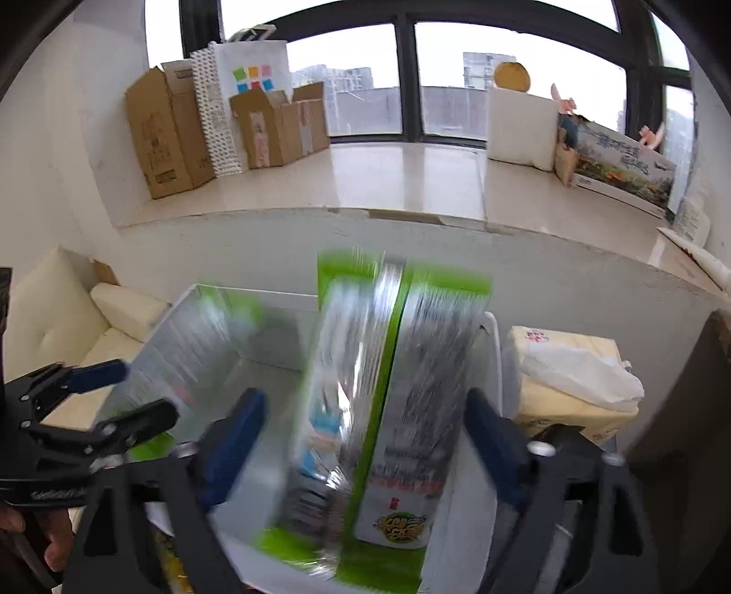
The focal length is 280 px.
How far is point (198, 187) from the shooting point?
597 millimetres

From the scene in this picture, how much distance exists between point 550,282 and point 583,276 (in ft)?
0.158

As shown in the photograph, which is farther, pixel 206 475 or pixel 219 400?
pixel 219 400

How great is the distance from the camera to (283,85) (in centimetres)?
61.4

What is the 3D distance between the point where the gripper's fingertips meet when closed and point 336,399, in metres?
0.016

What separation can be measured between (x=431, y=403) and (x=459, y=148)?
0.722 m

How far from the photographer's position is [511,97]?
392mm

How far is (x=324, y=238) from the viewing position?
1.206 ft

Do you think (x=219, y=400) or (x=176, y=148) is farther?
(x=176, y=148)

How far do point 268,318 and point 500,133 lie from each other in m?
0.602

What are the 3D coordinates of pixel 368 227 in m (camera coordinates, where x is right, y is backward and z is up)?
(0.010, -0.336, 0.109)

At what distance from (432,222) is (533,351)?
0.636 feet

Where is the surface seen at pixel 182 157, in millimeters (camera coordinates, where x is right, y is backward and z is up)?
(-446, -520, 397)

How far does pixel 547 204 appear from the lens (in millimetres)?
328

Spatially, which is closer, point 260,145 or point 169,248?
point 169,248

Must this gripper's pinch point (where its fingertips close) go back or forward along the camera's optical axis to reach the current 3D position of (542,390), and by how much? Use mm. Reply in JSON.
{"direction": "forward", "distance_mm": 51}

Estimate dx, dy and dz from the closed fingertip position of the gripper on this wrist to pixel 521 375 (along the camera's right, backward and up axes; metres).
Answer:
(0.128, -0.067, -0.011)

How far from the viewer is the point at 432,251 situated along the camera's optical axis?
1.069 ft

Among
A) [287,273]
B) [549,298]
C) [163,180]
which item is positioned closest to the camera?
[549,298]

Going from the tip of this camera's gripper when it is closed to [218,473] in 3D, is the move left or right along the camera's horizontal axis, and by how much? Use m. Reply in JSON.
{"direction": "left", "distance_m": 0.044}

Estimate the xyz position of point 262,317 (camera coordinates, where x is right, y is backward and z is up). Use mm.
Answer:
(-96, -263, -2)

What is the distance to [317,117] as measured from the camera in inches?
24.21

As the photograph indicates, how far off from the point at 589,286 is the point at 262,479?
427 mm

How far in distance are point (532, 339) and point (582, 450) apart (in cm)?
10.2

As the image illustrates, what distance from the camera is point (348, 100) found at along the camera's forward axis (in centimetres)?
68.2

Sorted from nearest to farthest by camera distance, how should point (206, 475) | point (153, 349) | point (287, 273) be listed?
point (206, 475) → point (153, 349) → point (287, 273)

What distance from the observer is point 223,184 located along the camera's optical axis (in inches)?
21.90
